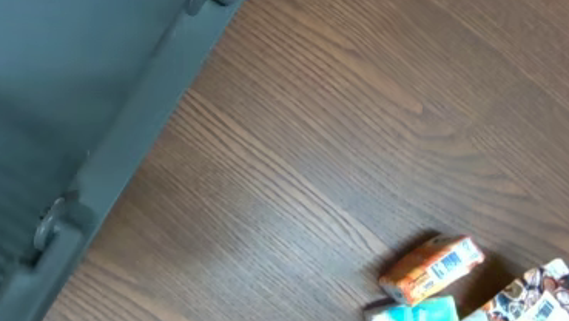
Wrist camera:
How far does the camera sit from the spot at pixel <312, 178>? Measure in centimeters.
I'd estimate 45.5 centimetres.
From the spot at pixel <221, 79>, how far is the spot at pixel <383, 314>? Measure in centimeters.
About 24.8 centimetres.
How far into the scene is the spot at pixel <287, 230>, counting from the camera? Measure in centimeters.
Looks like 44.7 centimetres.
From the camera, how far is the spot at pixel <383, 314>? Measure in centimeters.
Depth: 42.9 centimetres.
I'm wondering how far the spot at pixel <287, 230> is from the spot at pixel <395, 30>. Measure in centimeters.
I get 21.2 centimetres.
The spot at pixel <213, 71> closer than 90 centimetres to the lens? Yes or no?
yes
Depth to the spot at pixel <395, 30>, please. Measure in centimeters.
Depth: 48.0 centimetres.
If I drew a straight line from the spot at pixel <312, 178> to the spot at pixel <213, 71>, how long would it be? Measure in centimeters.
It comes to 13.0 centimetres.
